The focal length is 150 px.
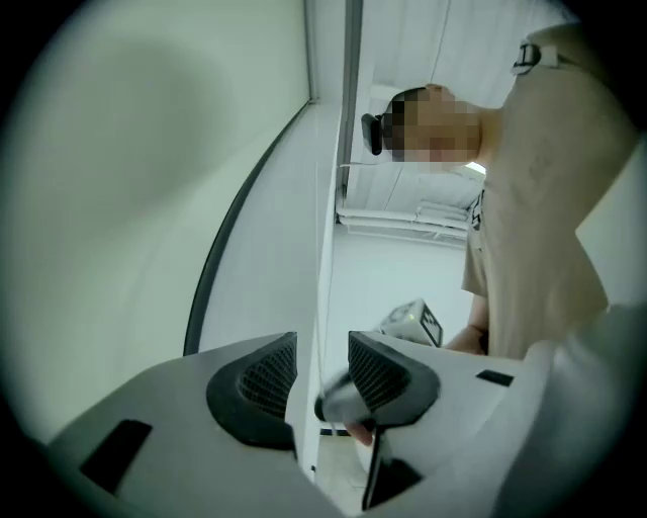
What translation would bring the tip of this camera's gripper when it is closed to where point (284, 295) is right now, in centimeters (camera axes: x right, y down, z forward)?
(-8.4, 2.0, 17.3)

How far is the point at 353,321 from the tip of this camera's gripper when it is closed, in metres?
1.758

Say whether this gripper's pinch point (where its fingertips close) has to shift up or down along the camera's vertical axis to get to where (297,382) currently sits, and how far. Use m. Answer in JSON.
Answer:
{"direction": "down", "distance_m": 0.163}

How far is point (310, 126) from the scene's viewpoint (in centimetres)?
59.1

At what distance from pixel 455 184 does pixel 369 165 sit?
3.997 ft

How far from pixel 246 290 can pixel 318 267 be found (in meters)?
0.158

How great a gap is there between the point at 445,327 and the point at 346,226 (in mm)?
2001

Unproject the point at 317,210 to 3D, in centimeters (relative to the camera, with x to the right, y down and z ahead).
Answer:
(-1.6, -11.4, 36.3)

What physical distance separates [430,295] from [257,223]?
225.2cm

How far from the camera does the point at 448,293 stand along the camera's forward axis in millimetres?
1809

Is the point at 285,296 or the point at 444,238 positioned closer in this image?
the point at 285,296

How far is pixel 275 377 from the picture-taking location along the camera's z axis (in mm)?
82

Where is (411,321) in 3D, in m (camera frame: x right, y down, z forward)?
(0.103, 0.075, 0.159)

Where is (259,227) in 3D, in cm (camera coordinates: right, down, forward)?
(-16.0, -7.5, 35.6)

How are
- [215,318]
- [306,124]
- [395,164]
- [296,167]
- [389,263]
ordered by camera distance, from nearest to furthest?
[215,318], [296,167], [306,124], [395,164], [389,263]

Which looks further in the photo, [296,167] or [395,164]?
[395,164]

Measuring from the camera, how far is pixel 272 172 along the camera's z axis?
446 millimetres

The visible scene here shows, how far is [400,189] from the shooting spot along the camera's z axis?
1.778m

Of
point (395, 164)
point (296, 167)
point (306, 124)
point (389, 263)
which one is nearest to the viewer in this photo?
point (296, 167)

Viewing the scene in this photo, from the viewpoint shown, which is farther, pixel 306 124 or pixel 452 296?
pixel 452 296

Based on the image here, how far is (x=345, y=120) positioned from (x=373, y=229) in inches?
54.87

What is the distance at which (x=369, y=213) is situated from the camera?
5.677 ft

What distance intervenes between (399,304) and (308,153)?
1905 mm

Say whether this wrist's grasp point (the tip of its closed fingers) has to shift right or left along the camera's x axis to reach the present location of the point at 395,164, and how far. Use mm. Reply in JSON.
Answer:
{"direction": "right", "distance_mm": 787}

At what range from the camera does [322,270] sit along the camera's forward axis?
0.315 m

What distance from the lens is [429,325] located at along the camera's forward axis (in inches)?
6.27

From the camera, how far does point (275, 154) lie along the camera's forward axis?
19.53 inches
